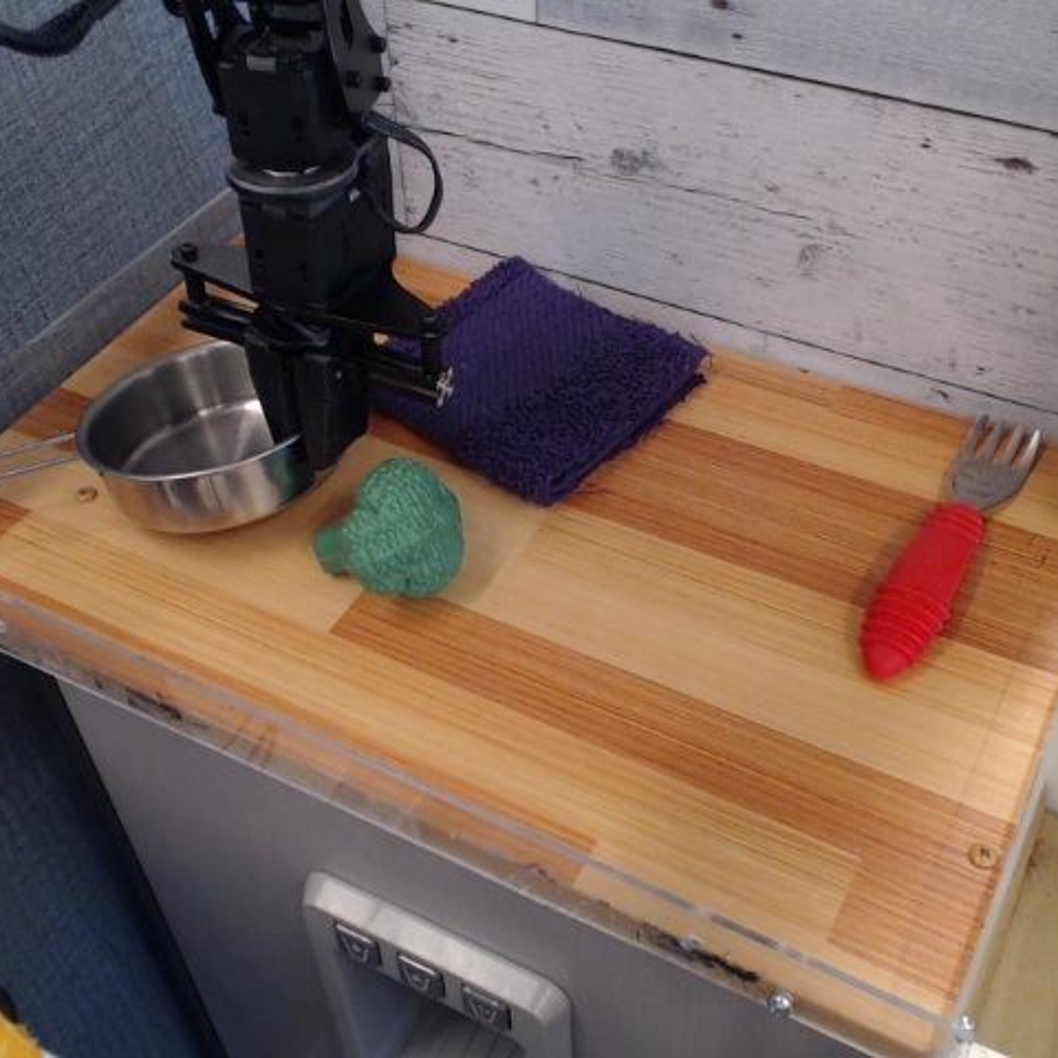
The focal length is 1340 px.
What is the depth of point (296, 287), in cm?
42.0
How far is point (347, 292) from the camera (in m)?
0.43
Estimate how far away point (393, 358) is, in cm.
43.6
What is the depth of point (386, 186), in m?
0.43
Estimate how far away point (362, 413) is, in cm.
47.1
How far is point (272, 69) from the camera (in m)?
0.37
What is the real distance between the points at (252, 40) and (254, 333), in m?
0.10
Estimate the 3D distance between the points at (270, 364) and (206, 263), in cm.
4.0
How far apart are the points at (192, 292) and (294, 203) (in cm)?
7.9
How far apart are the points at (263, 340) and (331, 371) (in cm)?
2.7
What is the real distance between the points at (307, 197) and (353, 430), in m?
0.10
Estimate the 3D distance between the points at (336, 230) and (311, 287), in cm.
1.9
